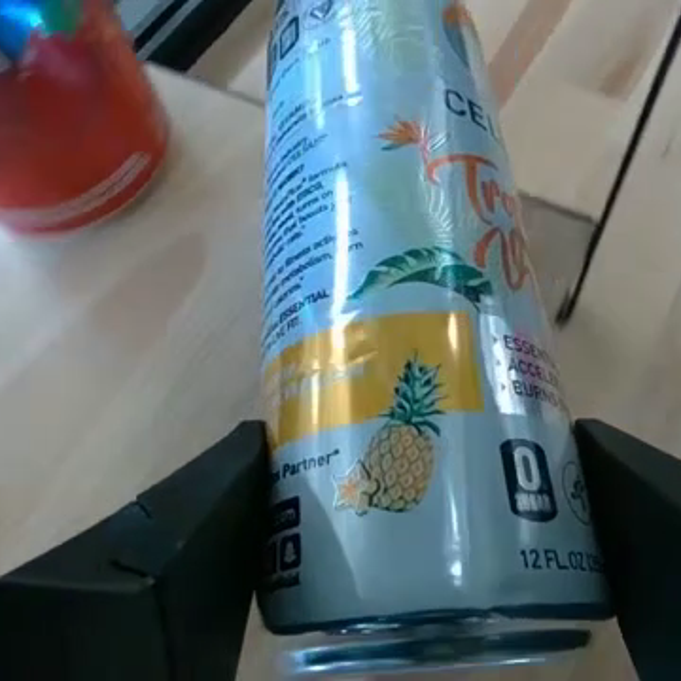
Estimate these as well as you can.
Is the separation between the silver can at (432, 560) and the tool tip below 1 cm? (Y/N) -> N
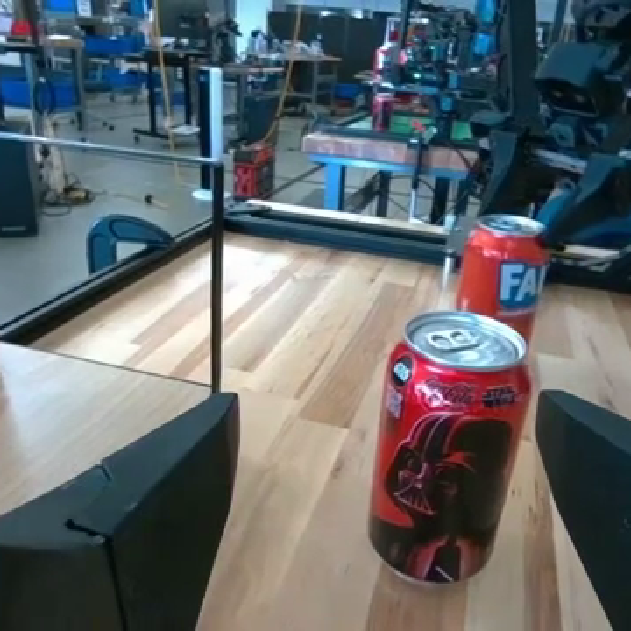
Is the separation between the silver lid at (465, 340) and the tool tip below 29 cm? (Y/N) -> Y
